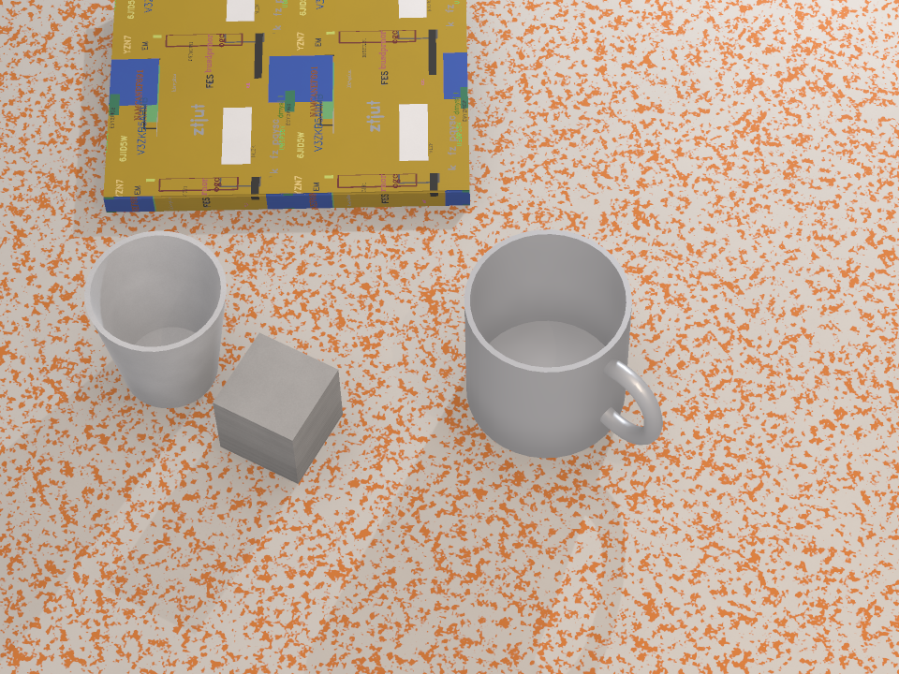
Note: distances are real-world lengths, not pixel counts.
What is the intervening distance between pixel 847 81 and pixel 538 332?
0.253 meters

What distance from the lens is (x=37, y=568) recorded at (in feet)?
5.058

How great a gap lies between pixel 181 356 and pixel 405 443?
0.136m

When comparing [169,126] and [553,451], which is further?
[169,126]

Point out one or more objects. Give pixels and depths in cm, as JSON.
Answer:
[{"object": "cup", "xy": [160, 311], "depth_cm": 160.1}, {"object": "book", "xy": [287, 105], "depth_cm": 167.6}]

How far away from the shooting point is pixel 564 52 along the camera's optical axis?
1710 mm

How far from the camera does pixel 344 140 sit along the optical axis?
1663 millimetres

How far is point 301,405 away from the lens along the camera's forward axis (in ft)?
5.032

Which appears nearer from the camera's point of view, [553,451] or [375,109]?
[553,451]

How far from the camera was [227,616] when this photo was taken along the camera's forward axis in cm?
152.6

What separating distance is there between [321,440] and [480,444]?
0.285 ft

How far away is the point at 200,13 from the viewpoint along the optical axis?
1.711 metres

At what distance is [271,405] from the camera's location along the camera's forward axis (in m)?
1.534

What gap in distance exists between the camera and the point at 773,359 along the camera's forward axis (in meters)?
1.600

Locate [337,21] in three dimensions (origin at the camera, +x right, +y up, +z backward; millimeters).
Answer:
(-66, 187, -1707)

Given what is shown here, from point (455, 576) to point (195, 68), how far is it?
358mm

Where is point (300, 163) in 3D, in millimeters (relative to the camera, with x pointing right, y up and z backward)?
(-86, 100, -1655)
